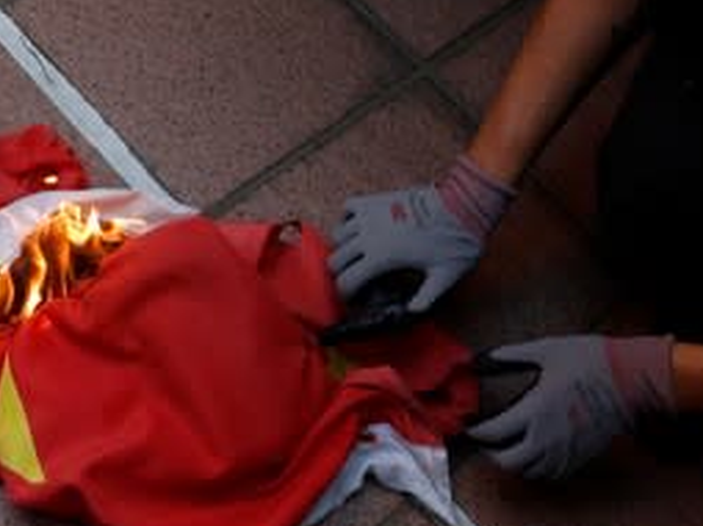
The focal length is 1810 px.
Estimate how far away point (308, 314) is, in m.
1.588
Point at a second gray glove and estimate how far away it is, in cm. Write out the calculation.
Position in the image: (419, 233)
Endpoints: (333, 269), (513, 192)
Apparent size = √((513 - 333)² + (269 - 192)²) = 196 px
True size ≈ 17.4 cm
Depth = focal length × true size / apparent size = 1810 × 17.4 / 196 = 160.7 cm
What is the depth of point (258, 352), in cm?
150.6
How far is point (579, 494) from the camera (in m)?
1.613
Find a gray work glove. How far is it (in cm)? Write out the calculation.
Position in the image: (577, 400)
Endpoints: (485, 449), (671, 350)
Apparent size = √((671 - 485)² + (449 - 350)²) = 211 px
True size ≈ 17.6 cm
Depth = focal length × true size / apparent size = 1810 × 17.6 / 211 = 151.0 cm
